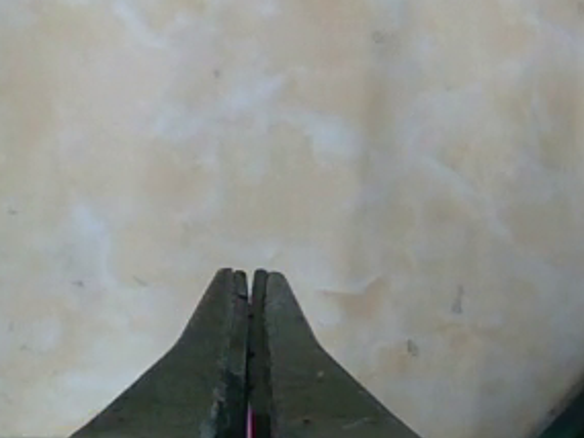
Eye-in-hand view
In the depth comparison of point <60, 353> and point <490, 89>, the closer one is point <60, 353>.
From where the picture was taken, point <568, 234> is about 347 millimetres away.
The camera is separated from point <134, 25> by 273 millimetres.
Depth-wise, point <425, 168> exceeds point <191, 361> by 214 millimetres.
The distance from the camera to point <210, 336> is 113 millimetres.
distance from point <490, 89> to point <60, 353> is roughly 184 millimetres
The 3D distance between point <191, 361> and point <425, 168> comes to 225 millimetres.
